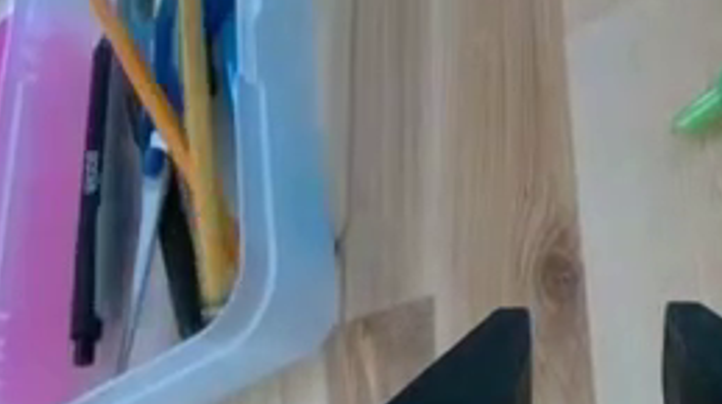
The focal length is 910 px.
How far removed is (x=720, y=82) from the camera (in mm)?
176

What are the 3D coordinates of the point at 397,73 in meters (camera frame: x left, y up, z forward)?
(-0.011, 0.037, 0.265)

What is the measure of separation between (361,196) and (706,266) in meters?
0.110

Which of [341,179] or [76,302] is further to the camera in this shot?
[76,302]

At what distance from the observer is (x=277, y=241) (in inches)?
8.96

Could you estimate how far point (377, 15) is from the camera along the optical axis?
0.924 ft

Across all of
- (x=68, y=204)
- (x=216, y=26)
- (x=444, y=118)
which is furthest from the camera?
(x=68, y=204)

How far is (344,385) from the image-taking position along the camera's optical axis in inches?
9.31

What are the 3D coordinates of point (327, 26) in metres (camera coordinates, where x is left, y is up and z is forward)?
(0.010, 0.057, 0.300)

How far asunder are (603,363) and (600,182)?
41 mm

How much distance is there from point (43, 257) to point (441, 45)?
161 millimetres

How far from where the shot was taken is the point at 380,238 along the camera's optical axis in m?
0.246

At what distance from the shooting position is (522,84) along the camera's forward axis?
227mm

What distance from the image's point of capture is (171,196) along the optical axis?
0.296 m

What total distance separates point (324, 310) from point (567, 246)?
0.069 m

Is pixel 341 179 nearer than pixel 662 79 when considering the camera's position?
No

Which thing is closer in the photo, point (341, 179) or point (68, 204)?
point (341, 179)

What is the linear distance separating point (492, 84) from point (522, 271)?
0.055m

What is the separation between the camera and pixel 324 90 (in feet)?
0.941

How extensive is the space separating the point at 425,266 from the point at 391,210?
0.076 ft

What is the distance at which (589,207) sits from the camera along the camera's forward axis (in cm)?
19.9

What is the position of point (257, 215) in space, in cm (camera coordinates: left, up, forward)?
(2.4, -0.3, 23.1)

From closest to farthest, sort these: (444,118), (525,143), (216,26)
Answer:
1. (525,143)
2. (444,118)
3. (216,26)
